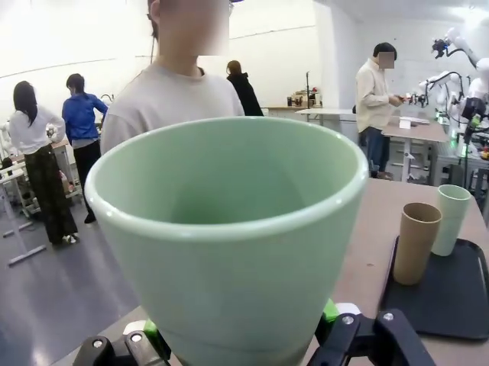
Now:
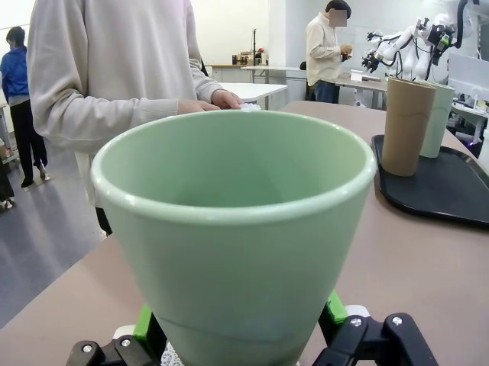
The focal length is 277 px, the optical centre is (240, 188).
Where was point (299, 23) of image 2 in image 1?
[351, 62]
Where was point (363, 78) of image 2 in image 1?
[411, 125]
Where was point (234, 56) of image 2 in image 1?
[289, 98]
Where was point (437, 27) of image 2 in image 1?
[471, 101]
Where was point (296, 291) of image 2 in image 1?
on the gripper
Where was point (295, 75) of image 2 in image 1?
[348, 118]
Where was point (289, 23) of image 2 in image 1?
[341, 63]
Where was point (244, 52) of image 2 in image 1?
[298, 91]
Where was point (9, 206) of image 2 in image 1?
[73, 241]
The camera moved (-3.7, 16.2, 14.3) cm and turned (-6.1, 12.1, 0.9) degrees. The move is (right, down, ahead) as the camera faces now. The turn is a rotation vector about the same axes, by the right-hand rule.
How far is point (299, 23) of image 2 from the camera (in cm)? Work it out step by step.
Match in image 1: (351, 62)
Lens distortion: too large to triangulate
Estimated depth ≈ 389.0 cm
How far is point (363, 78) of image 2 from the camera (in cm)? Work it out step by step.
Match in image 1: (411, 125)
Lens distortion: too large to triangulate
Estimated depth ≈ 237.2 cm
